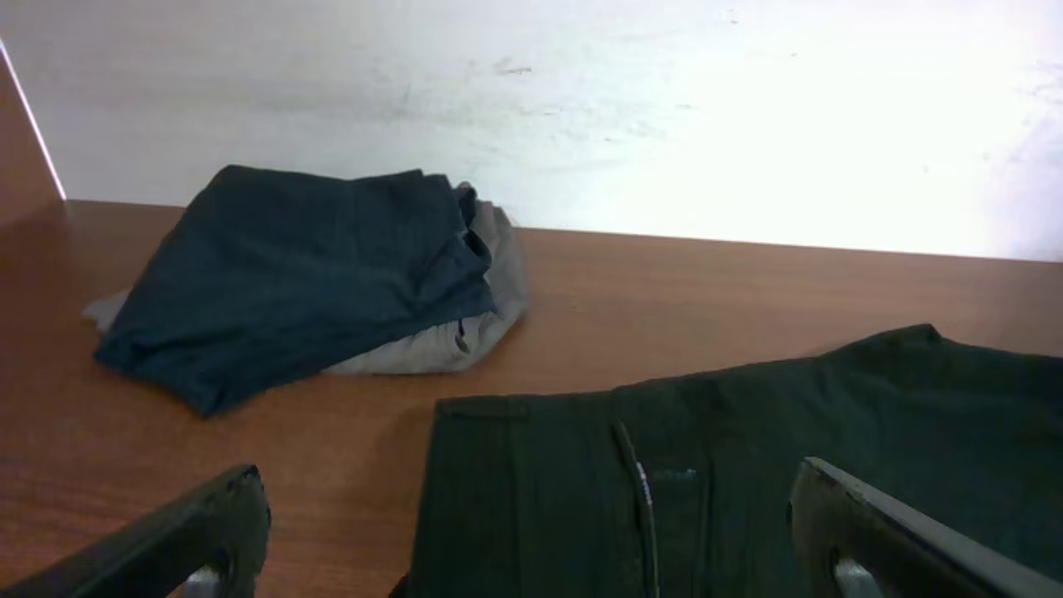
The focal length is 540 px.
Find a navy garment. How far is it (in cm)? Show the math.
Location: (311, 266)
Endpoints: (110, 330), (473, 196)
Apparent span = √((473 − 110)² + (330 − 196)²) = 387 px
Physical span ≈ 30.3 cm
Distance from the camera = focal length × physical span ÷ apparent span = 540 × 30.3 ÷ 387 = 42.3 cm
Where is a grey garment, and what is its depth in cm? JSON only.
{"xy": [452, 346], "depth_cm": 36.9}
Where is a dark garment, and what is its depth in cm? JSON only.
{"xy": [927, 412], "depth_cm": 37.2}
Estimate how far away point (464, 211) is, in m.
0.50
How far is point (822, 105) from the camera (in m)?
0.55
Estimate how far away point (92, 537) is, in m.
0.26
